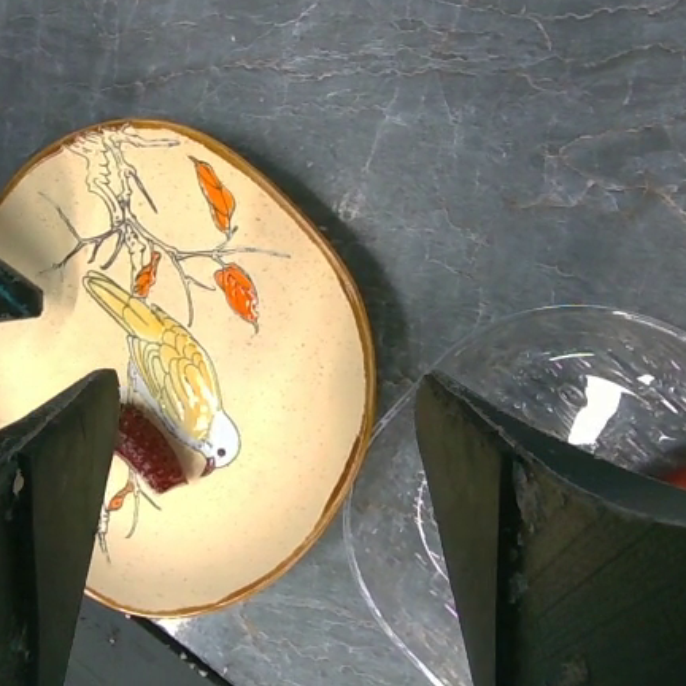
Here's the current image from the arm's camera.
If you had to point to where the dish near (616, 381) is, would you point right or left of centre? Right
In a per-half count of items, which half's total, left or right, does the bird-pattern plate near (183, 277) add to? Left
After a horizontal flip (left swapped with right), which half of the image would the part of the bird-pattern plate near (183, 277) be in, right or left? Right
